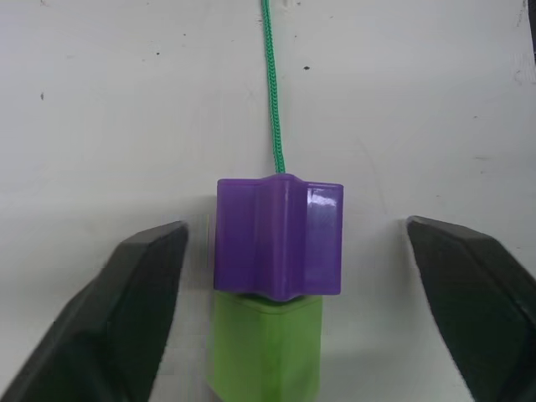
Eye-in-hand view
Verify: width of the purple block located at [278, 221] > 6 centimeters? Answer yes or no.
Answer: no
How far is the light green block located at [265, 353] from me, looking through this camera?
Answer: 8.0 centimeters
